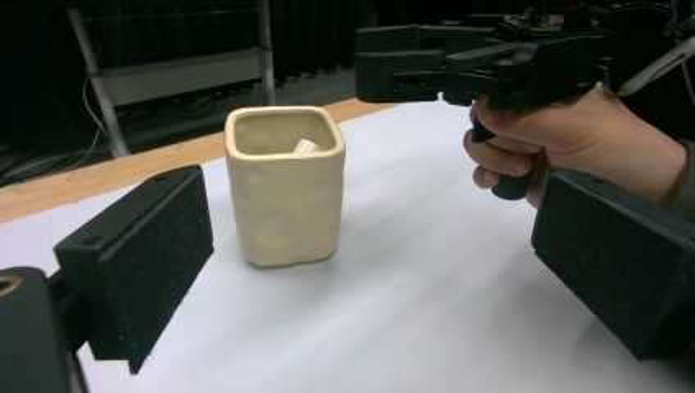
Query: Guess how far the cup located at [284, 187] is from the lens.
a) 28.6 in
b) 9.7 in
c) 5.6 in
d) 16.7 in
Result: b
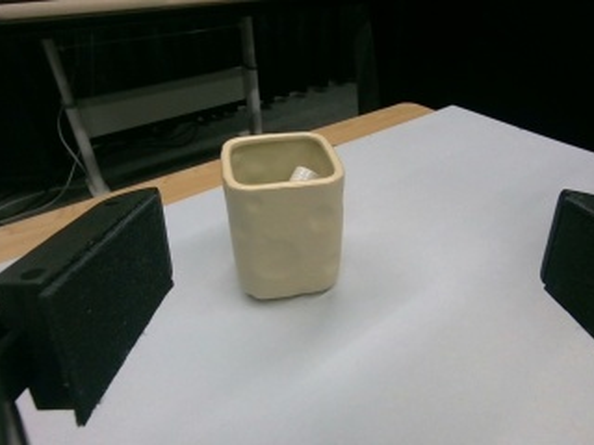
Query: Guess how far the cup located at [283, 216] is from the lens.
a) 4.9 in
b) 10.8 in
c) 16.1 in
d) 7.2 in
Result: b
